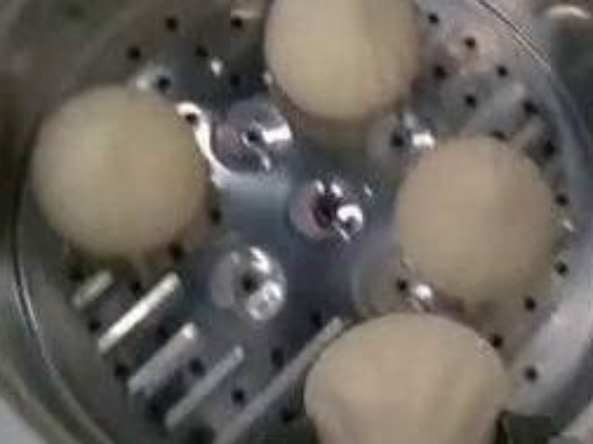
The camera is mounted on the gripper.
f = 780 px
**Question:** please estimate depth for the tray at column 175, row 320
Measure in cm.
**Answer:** About 36.1 cm

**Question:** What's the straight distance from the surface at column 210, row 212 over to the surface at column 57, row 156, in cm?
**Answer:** About 7.5 cm

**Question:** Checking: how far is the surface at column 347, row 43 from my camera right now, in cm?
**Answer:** About 36.4 cm

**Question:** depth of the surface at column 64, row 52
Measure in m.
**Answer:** About 0.383 m

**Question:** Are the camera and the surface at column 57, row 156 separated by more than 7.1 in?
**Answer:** Yes

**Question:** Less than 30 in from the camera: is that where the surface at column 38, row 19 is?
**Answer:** Yes

